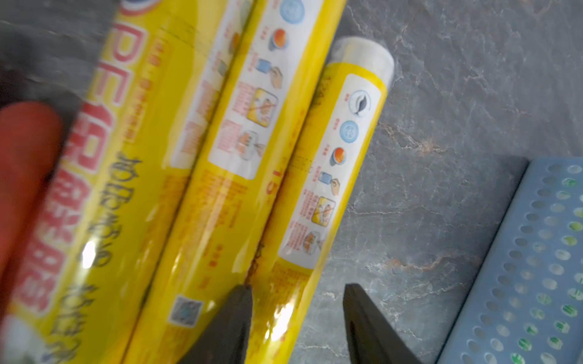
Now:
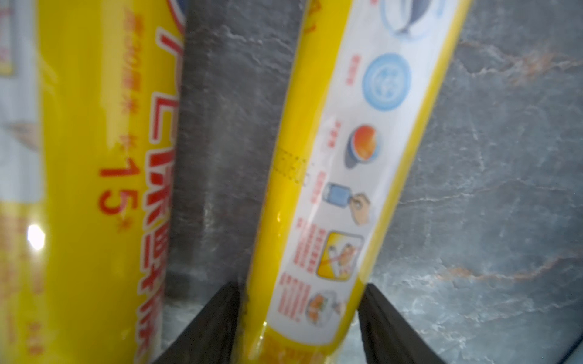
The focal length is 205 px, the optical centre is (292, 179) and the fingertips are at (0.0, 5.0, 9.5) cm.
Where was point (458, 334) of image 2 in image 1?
[394, 310]
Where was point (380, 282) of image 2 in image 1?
[353, 266]
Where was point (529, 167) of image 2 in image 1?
[426, 200]
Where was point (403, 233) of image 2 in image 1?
[367, 233]
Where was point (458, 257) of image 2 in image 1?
[395, 252]
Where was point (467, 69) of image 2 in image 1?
[399, 145]
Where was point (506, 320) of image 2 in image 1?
[419, 299]
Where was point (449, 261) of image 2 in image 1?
[390, 254]
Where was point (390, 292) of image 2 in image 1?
[359, 275]
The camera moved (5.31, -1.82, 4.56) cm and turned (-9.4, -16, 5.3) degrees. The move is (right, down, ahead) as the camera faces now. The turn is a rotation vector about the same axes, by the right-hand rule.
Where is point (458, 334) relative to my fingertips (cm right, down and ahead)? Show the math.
In image 1: (394, 310)
Lens distortion: small
With the camera's turn undone = (394, 310) rotated by (9.4, 16, -5.3) degrees = (477, 274)
Parallax in y = 274 - 334 = -60 px
Pixels from centre = 274 - 179 = 95 px
Depth = (focal length × move down - pixels from centre × move ahead) / parallax = (205 × (-1.82) - 95 × 4.56) / (-60) = (-373.1 - 433.2) / (-60) = -806.3 / (-60) = 13.4 cm
Right of the camera ≈ 10.9 cm
Down from the camera ≈ 9.6 cm
From the fingertips = (right, down, depth) - fingertips = (10.9, 9.6, 13.4) - (0.0, 5.0, 9.5) = (10.9, 4.6, 3.9) cm
Would closing now pinch that exact spot? no
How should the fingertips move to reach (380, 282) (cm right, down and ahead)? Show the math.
In image 1: (353, 266)
Lens distortion: small
With the camera's turn undone = (353, 266) rotated by (9.4, 16, -5.3) degrees = (425, 228)
Parallax in y = 228 - 282 = -54 px
Pixels from centre = 228 - 179 = 49 px
Depth = (focal length × move down - pixels from centre × move ahead) / parallax = (205 × (-1.82) - 49 × 4.56) / (-54) = (-373.1 - 223.44) / (-54) = -596.54 / (-54) = 11.0 cm
Right of the camera ≈ 4.8 cm
Down from the camera ≈ 5.2 cm
From the fingertips = (right, down, depth) - fingertips = (4.8, 5.2, 11.0) - (0.0, 5.0, 9.5) = (4.8, 0.2, 1.5) cm
Would closing now pinch that exact spot? maybe
